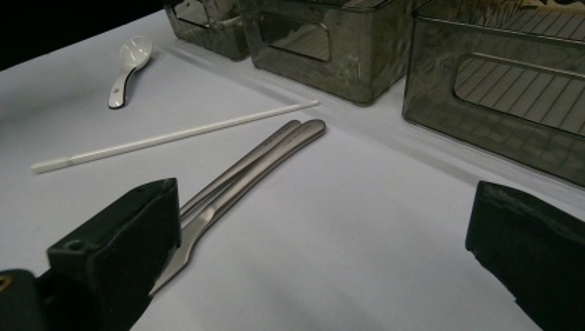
Operator: What's the depth to the knife @ (276, 148)?
Robot: 22.1 cm
Operator: Tell me how far into the scene the fork @ (228, 200) sits, measured from the camera.
Robot: 19.4 cm
Operator: What's the distance to the white chopstick @ (171, 137) from the camera position?
Robot: 25.8 cm
Operator: Depth to the spot at (393, 40), please.
Robot: 22.8 cm
Operator: Give me the range from the camera to the white spoon @ (127, 65).
Robot: 37.1 cm
Operator: Given the spot at (380, 14) and the spot at (442, 235), return the one farther from the camera.
Robot: The spot at (380, 14)
Operator: Which of the spot at (479, 55) and the spot at (425, 109) is at the greater distance from the camera?
Robot: The spot at (425, 109)
Operator: From the viewpoint of this shot, is the spot at (369, 259) under 27 cm away?
Robot: Yes
